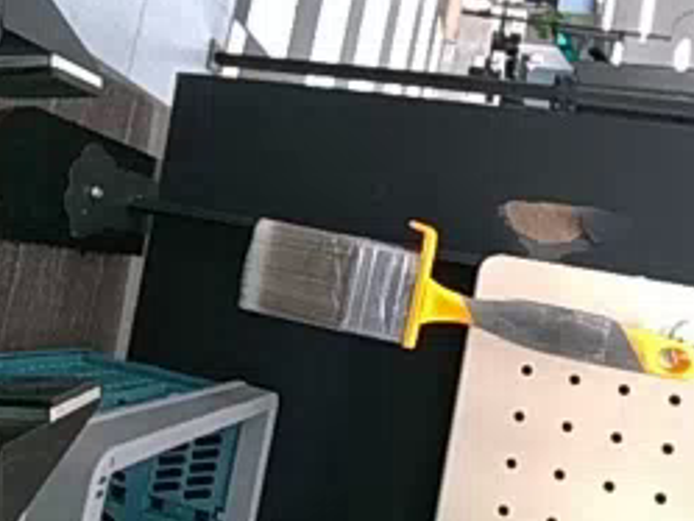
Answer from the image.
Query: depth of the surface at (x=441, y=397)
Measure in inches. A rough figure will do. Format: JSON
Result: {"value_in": 16}
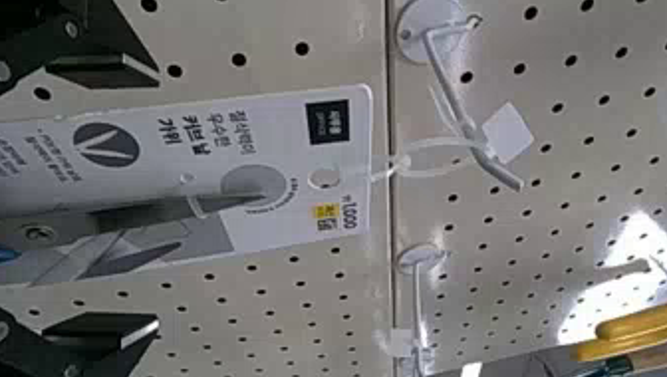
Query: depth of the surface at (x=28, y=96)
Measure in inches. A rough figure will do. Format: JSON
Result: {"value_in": 8}
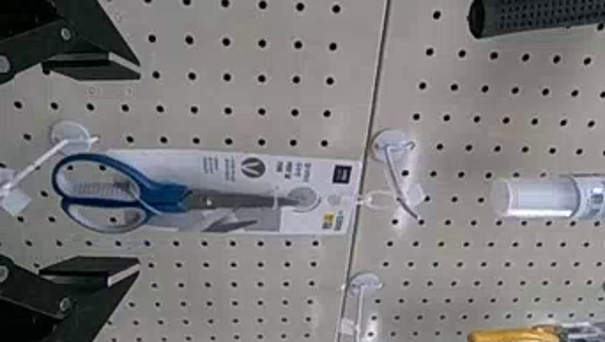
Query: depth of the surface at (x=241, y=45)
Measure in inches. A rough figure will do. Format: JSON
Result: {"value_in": 12}
